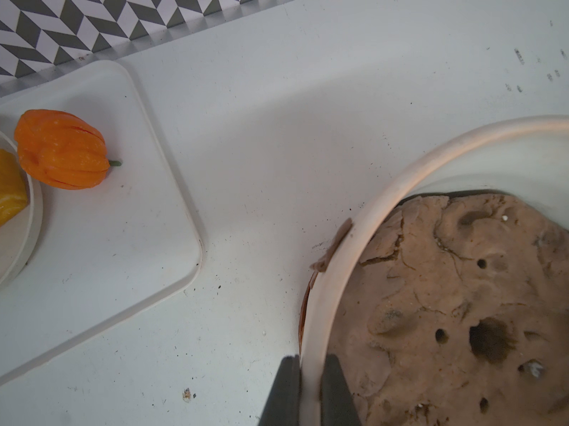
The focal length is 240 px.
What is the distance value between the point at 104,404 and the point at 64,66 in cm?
36.1

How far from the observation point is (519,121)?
0.312 feet

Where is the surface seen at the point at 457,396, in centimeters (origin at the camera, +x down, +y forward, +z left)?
(8.5, 11.3, -8.5)

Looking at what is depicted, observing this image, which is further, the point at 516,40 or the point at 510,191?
the point at 516,40

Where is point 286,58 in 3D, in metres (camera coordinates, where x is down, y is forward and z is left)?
(-0.167, 0.281, -0.002)

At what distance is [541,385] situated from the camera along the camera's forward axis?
0.114 m

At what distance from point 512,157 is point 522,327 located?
8.1cm

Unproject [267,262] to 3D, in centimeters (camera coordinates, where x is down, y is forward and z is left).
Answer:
(4.5, 23.1, 1.5)

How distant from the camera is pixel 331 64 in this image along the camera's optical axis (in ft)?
0.904

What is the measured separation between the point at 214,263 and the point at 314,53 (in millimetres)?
247

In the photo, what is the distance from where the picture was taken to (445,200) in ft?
0.422

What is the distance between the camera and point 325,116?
0.262 meters

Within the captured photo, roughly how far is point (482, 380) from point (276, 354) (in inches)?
5.99

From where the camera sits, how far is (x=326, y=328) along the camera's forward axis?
0.077 metres

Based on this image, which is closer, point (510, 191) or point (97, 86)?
point (510, 191)

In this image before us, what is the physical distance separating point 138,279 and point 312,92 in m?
0.259

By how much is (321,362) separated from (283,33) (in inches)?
12.90

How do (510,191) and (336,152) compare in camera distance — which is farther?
(336,152)

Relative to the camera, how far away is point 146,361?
8.70 inches

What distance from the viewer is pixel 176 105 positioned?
27.4 centimetres

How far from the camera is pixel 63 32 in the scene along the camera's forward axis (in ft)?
0.924
